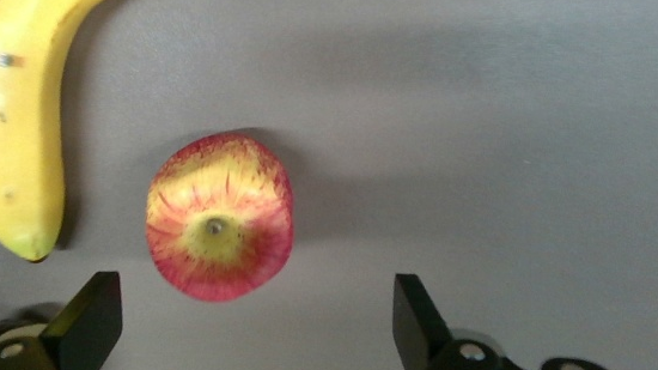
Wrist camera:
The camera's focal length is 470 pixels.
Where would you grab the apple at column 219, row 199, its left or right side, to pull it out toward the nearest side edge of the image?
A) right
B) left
B) left
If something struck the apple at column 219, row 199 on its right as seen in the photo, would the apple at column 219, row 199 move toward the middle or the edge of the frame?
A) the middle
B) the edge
B) the edge
